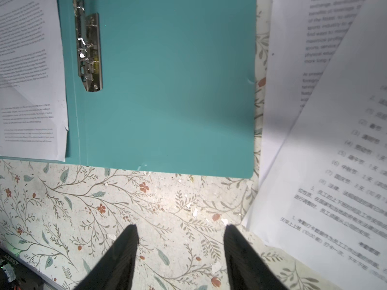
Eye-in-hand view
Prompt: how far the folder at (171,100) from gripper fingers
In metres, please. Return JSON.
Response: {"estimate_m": 0.143}

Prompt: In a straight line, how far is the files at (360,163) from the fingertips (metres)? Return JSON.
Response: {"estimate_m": 0.174}

